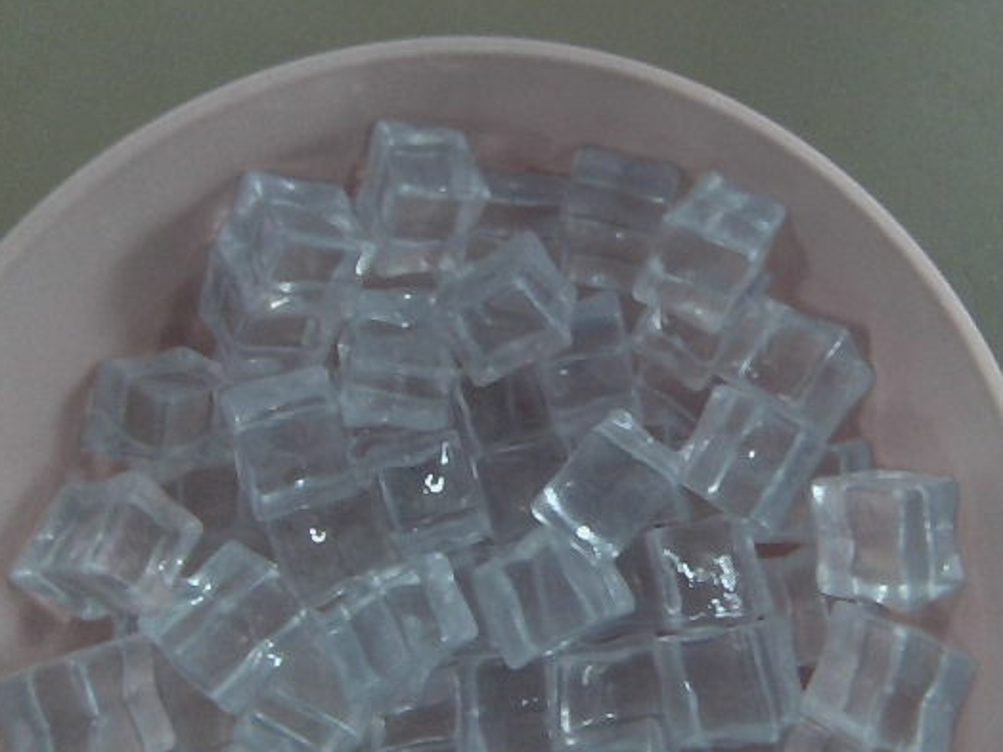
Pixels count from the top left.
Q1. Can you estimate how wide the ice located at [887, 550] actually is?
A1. ~2.6 centimetres

